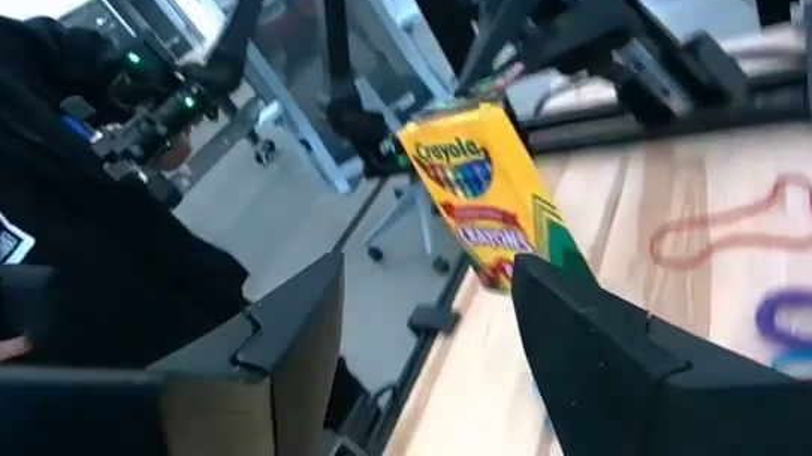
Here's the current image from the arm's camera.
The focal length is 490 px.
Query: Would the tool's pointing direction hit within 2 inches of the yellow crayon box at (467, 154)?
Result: yes
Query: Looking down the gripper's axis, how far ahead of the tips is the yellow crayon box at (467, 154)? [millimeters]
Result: Something like 101 millimeters.
